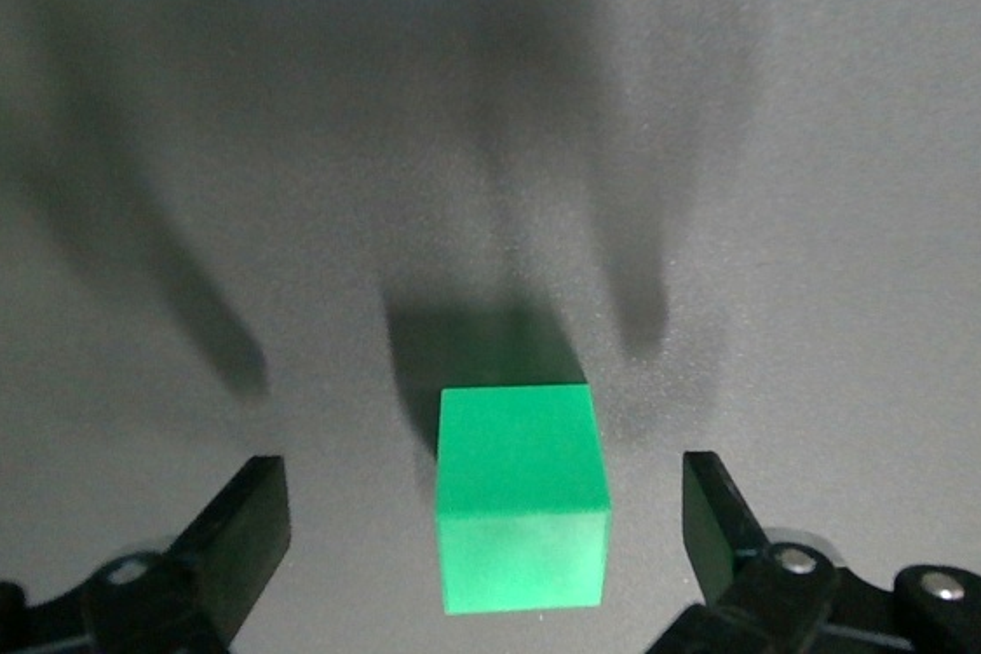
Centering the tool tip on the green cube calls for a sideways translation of 0.3 inches to the right.
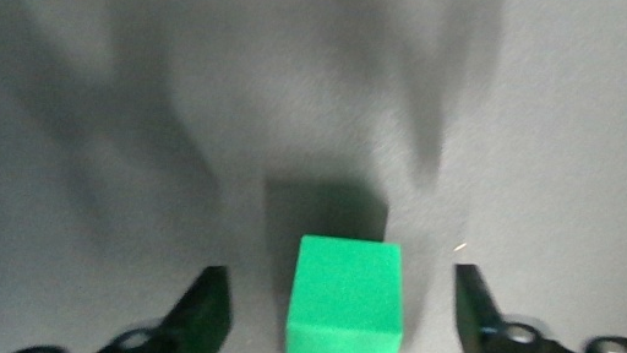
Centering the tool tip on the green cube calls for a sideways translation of 0.1 inches to the right.
